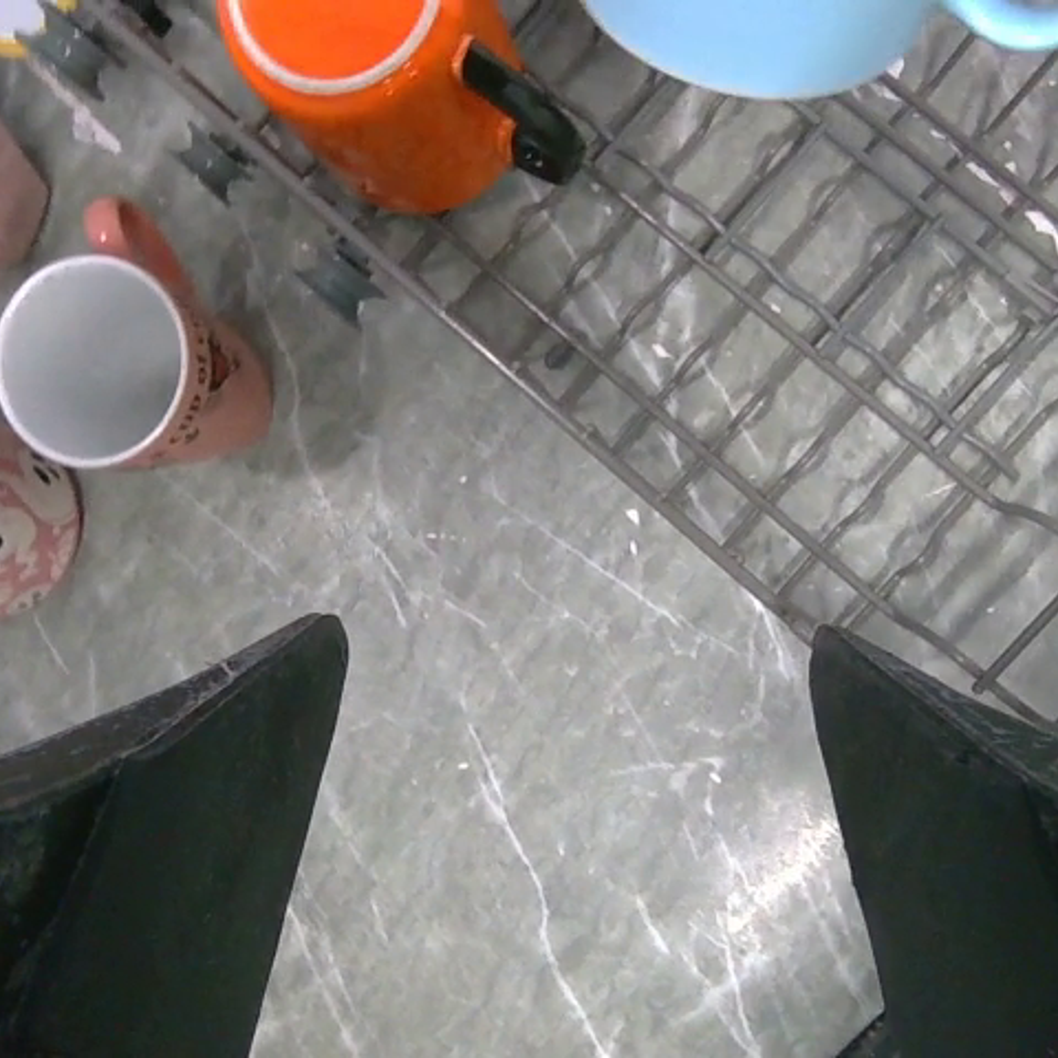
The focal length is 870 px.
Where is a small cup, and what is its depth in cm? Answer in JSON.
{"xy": [117, 373], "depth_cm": 34.4}
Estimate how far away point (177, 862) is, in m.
0.095
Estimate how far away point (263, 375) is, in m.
0.348
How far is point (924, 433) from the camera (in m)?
0.337
